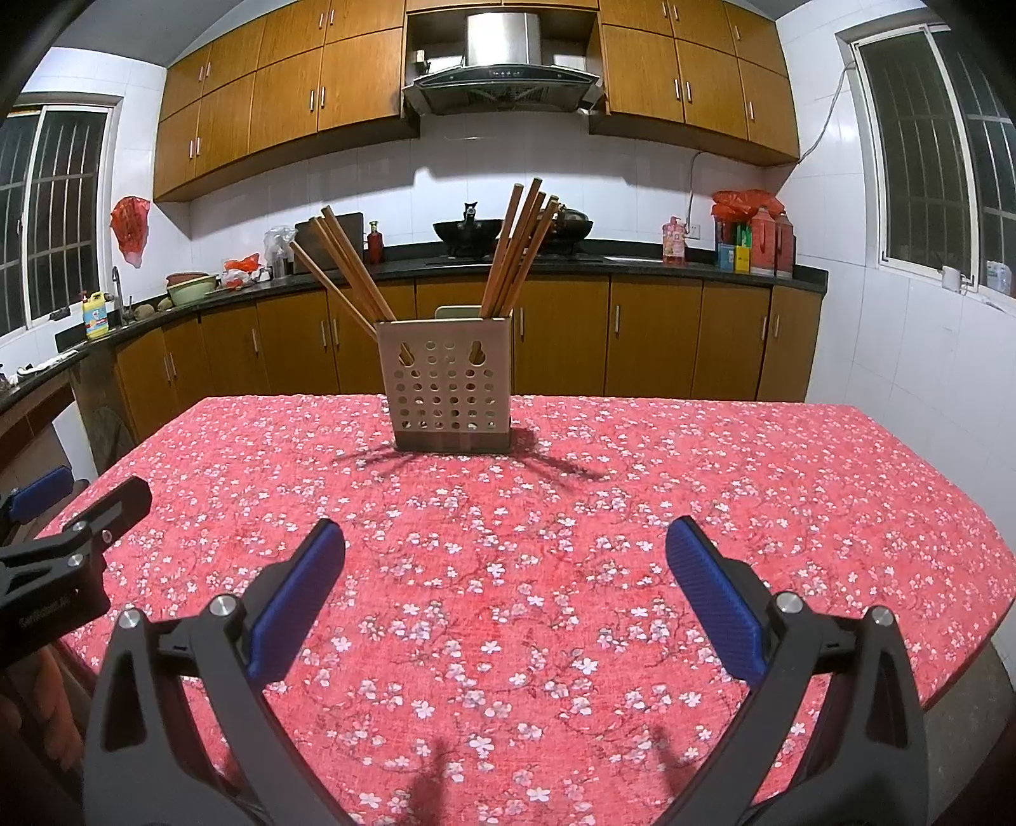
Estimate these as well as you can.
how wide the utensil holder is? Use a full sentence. The breadth of the utensil holder is about 12.9cm.
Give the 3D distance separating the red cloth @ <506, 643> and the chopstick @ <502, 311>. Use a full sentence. The segment joining the red cloth @ <506, 643> and the chopstick @ <502, 311> has a length of 27.1cm.
